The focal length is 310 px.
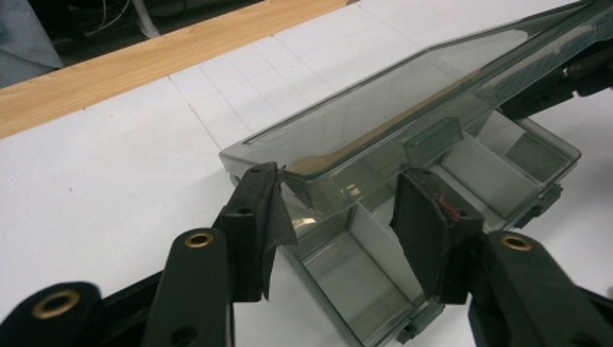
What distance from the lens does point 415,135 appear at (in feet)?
0.45

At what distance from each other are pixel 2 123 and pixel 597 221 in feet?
1.69

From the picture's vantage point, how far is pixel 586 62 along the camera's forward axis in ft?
0.61

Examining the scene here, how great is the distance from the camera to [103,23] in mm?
1479

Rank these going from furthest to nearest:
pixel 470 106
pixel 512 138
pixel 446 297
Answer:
pixel 512 138, pixel 470 106, pixel 446 297

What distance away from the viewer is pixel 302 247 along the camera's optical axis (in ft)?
0.67

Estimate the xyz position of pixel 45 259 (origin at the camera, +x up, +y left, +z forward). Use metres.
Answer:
(-0.057, 0.174, 0.207)

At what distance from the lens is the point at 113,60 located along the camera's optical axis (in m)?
0.35

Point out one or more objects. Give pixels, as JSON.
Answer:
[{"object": "half-raised lid", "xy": [404, 109]}]

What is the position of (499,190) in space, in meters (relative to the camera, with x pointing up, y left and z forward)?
(-0.011, -0.131, 0.213)

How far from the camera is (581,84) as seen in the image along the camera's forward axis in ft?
0.62

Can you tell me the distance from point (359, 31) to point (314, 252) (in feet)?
0.87

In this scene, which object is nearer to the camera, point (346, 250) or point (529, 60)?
point (529, 60)

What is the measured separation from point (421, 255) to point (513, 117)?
0.652 ft

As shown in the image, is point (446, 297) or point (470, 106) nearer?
point (446, 297)

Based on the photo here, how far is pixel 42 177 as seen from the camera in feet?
0.80

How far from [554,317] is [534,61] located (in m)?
0.16

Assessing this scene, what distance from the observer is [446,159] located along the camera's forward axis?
242mm
